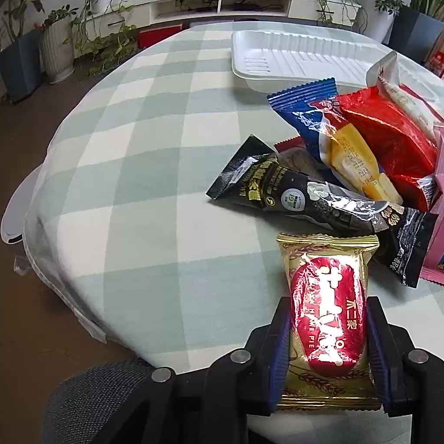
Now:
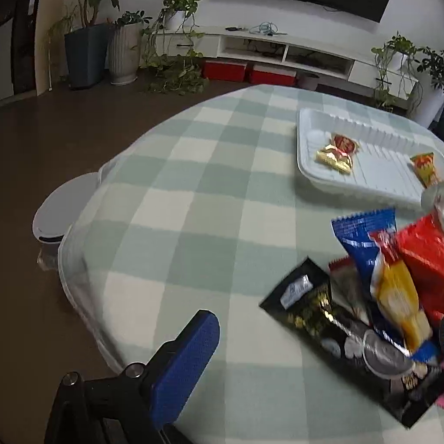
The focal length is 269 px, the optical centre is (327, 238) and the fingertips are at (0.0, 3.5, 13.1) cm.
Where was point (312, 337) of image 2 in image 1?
[269, 199]
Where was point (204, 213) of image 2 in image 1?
[145, 135]
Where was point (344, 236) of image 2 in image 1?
[283, 109]
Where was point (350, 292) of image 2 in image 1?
[302, 168]
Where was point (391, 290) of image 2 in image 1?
[344, 153]
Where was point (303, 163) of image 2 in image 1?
[239, 69]
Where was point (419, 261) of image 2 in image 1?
[367, 120]
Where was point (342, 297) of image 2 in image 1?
[294, 169]
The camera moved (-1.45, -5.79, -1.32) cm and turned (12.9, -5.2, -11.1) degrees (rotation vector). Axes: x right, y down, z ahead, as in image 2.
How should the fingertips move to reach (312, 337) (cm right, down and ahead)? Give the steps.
Match in image 1: (269, 199)
Lens distortion: too large to triangulate
Depth: about 20.2 cm
Right of the camera: about -1.2 cm
Down from the camera: about 7.8 cm
From the fingertips = (right, down, depth) - fingertips = (-1.2, 7.8, 20.2) - (0.0, 3.5, 13.1) = (-1.2, 4.3, 7.1) cm
Is that point where the fingertips would close? no
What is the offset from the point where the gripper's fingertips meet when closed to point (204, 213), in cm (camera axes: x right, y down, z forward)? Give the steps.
Match in image 1: (145, 135)
Lens distortion: too large to triangulate
Depth: about 26.1 cm
Right of the camera: about -13.0 cm
Down from the camera: about -2.6 cm
From the fingertips = (right, down, depth) - fingertips = (-13.0, -2.6, 26.1) - (0.0, 3.5, 13.1) = (-13.0, -6.1, 13.0) cm
Is that point where the fingertips would close? no
